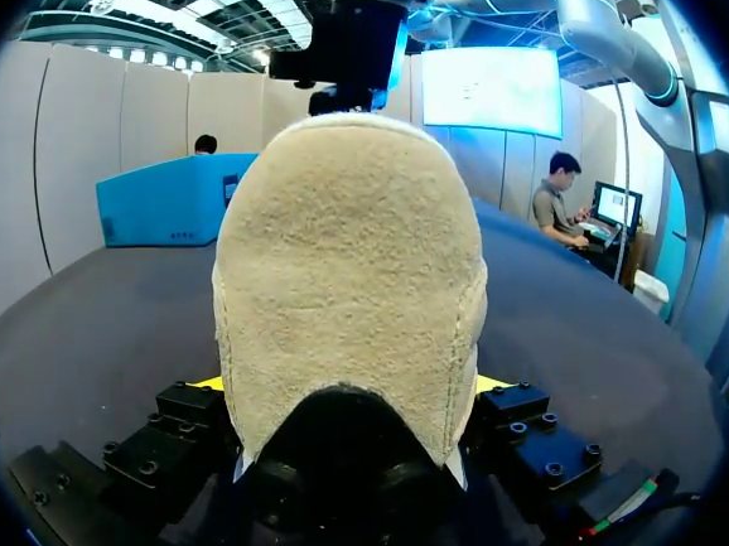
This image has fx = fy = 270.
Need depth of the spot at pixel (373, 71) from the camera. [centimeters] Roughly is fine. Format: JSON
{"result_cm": 16}
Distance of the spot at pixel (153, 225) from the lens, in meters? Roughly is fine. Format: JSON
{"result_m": 0.34}
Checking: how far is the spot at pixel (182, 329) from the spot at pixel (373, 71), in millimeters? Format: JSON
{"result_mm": 249}
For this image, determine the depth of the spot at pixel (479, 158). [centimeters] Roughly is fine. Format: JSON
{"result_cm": 189}
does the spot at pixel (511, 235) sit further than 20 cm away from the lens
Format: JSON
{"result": true}
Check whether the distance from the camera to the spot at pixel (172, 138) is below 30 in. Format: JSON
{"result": false}
